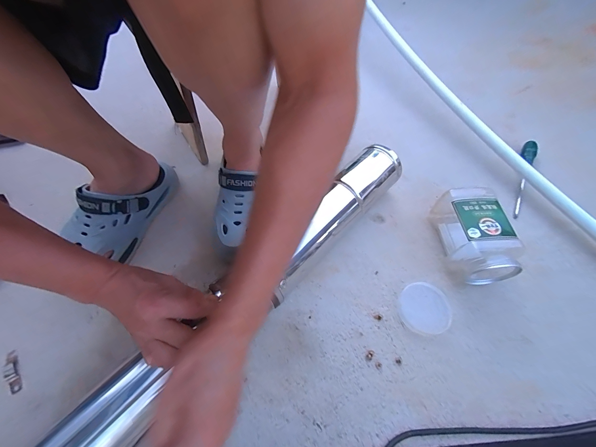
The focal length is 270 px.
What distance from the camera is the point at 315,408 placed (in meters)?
0.36

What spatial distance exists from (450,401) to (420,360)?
2.36 inches

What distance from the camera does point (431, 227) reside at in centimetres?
51.7

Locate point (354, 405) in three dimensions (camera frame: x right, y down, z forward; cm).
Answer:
(7.8, 25.0, 36.4)

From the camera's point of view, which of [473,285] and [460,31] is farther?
[460,31]

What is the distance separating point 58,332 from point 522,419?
671 millimetres

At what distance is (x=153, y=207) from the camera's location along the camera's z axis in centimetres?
48.8

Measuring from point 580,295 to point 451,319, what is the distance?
0.806ft

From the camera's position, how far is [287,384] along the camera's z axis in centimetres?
37.5

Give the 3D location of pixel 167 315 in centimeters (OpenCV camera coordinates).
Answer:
(-13.7, 9.6, 27.9)

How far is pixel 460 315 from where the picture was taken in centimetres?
43.5

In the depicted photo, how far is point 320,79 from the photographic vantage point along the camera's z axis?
0.659 ft

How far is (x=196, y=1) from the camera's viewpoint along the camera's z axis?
0.479 feet

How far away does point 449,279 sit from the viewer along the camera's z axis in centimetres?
46.3

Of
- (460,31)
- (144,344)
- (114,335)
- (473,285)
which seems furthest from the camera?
(460,31)

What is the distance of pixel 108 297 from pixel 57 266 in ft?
0.19

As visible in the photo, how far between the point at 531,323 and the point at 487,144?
377 millimetres

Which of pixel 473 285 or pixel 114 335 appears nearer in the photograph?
pixel 114 335

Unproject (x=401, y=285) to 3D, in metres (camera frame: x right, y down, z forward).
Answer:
(0.178, 0.106, 0.456)

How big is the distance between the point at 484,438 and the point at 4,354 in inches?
26.50

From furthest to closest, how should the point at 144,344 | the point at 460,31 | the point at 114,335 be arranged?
the point at 460,31 > the point at 114,335 > the point at 144,344

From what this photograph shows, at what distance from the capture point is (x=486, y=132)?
588mm
